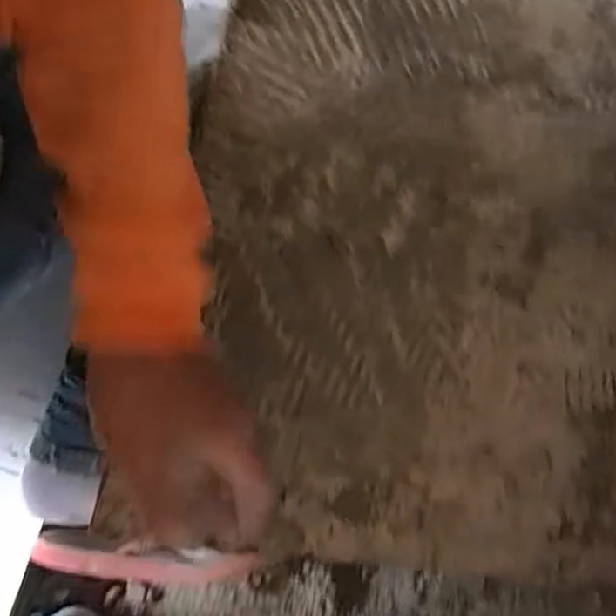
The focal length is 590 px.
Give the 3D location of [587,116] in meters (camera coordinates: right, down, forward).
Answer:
(0.224, -0.153, 0.442)

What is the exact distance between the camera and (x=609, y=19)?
43.7 centimetres

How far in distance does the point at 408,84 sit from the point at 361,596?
16.97 inches

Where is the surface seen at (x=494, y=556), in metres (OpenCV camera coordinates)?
(0.144, 0.186, 0.478)

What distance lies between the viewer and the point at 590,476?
48.4 cm

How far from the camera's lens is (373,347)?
446 millimetres

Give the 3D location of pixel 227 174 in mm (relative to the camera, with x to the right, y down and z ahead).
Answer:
(-57, -97, 419)

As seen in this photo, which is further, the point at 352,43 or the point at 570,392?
the point at 570,392

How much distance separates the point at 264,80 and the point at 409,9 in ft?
0.42

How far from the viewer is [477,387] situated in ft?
1.50

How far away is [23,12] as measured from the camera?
258mm

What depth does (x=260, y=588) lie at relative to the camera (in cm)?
55.0

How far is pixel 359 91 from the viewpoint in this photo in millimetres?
421

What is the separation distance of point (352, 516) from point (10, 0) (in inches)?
15.36

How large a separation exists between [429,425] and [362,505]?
2.99 inches

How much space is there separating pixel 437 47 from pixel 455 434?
29.6cm

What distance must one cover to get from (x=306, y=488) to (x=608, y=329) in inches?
10.45

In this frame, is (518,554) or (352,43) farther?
(518,554)

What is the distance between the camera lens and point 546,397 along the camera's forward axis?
466mm

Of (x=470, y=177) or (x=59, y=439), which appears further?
(x=59, y=439)

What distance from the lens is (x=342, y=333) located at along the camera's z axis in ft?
1.45
